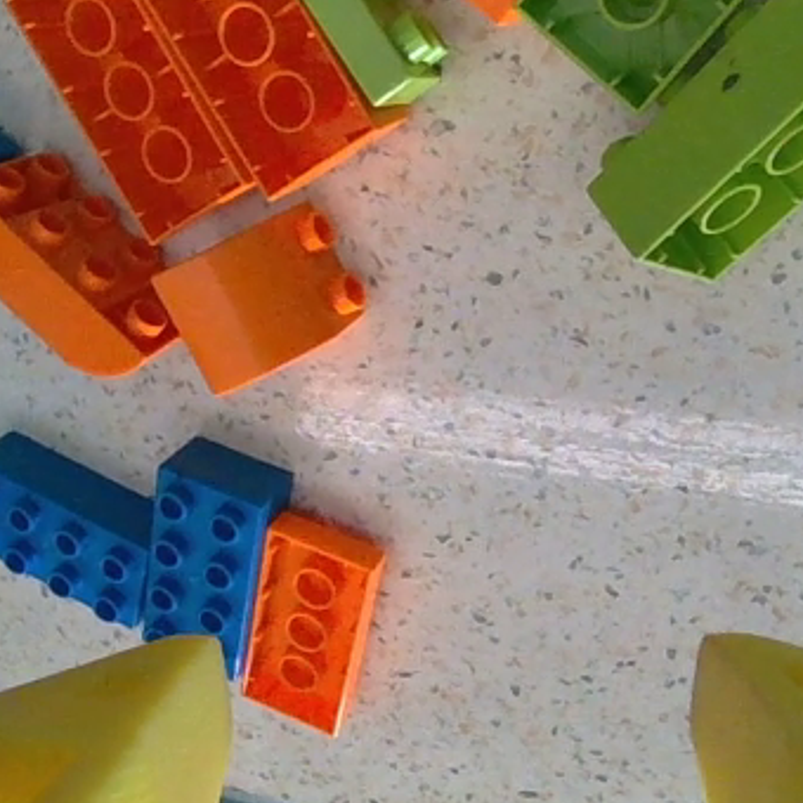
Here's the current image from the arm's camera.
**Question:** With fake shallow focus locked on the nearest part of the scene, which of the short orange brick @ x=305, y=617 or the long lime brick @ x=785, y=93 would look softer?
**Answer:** the short orange brick

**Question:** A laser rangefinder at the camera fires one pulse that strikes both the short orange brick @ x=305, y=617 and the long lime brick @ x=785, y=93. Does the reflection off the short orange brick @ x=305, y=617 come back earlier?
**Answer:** no

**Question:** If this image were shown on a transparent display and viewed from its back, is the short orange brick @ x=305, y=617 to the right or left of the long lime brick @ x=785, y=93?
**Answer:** right

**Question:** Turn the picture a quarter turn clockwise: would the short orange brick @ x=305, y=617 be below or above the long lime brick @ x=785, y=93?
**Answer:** above

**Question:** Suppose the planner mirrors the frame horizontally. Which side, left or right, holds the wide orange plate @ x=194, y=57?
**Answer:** right

